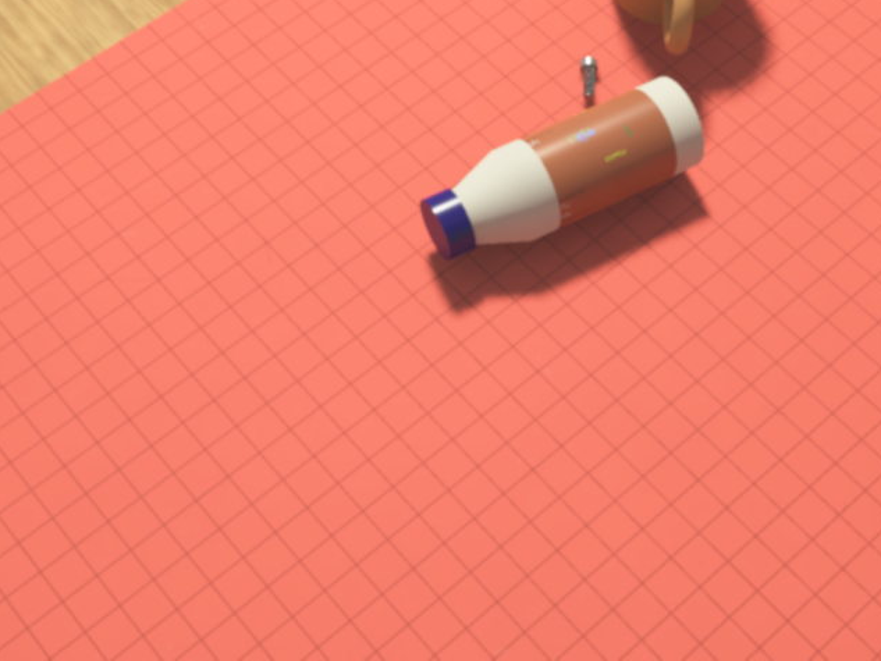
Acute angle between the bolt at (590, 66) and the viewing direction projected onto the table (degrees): 5
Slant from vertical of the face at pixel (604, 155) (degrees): 59
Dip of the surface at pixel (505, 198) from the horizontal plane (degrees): 35
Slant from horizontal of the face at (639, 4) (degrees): 85
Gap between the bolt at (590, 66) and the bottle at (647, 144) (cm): 2.3
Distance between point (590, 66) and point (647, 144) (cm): 8.1
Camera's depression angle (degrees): 62
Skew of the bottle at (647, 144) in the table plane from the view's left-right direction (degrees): 27
